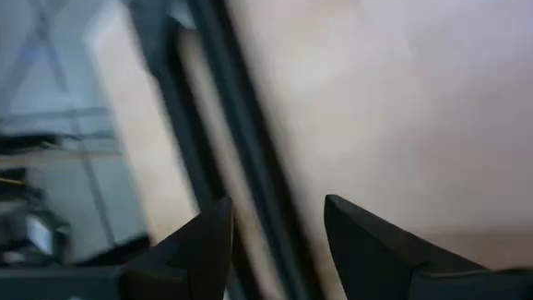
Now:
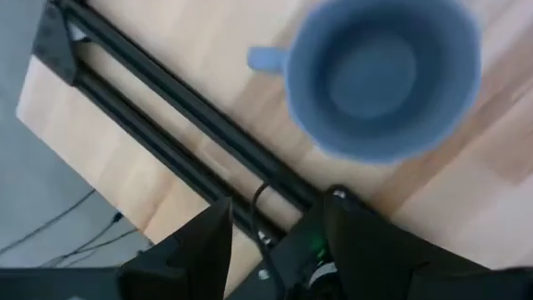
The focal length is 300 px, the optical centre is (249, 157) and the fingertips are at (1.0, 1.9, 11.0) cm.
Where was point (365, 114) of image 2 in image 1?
out of view
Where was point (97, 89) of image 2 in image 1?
[171, 89]
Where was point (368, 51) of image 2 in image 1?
out of view
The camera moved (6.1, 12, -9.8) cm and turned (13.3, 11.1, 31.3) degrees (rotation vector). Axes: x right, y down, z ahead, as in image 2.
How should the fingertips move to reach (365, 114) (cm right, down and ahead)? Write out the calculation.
Match in image 1: out of view, so can't triangulate
Depth by eye ≈ 23.2 cm
Right of the camera = (x − centre x) × depth ÷ focal length = (365 − 249) × 23.2 ÷ 300 = 9.0 cm
Down from the camera = (y − centre y) × depth ÷ focal length = (114 − 157) × 23.2 ÷ 300 = -3.3 cm
Offset = (right, down, depth) − fingertips = (9.0, -3.3, 23.2) − (1.0, 1.9, 11.0) = (8.0, -5.2, 12.2) cm
Is that point where the fingertips would close? no
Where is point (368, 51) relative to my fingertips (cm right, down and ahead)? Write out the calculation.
Match in image 1: out of view, so can't triangulate
Depth by eye ≈ 21.9 cm
Right of the camera = (x − centre x) × depth ÷ focal length = (368 − 249) × 21.9 ÷ 300 = 8.7 cm
Down from the camera = (y − centre y) × depth ÷ focal length = (51 − 157) × 21.9 ÷ 300 = -7.7 cm
Offset = (right, down, depth) − fingertips = (8.7, -7.7, 21.9) − (1.0, 1.9, 11.0) = (7.7, -9.6, 10.9) cm
Is that point where the fingertips would close? no
